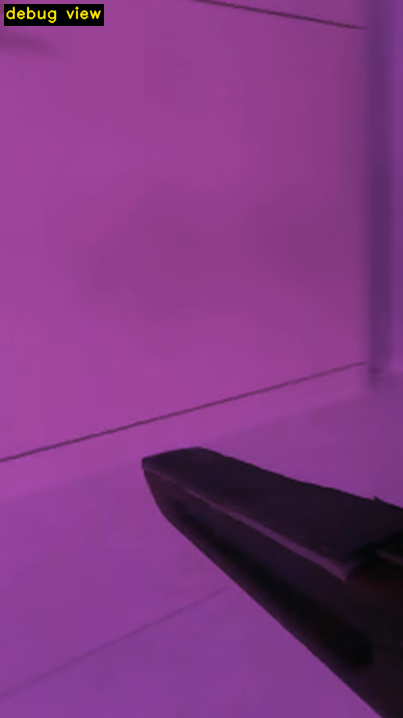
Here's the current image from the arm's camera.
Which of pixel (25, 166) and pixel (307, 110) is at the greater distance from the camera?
Pixel (307, 110).
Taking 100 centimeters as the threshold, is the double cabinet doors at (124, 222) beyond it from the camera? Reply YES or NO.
NO.
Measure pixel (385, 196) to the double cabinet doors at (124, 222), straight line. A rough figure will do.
42 centimeters.
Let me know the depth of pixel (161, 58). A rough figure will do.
57 centimeters.
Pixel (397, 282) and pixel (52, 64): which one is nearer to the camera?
Pixel (52, 64).
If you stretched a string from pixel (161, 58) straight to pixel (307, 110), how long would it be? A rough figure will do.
19 centimeters.
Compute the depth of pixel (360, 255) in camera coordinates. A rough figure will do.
77 centimeters.
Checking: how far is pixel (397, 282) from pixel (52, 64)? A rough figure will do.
54 centimeters.
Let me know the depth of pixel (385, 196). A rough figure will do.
86 centimeters.
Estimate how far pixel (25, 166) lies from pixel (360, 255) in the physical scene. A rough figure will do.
41 centimeters.
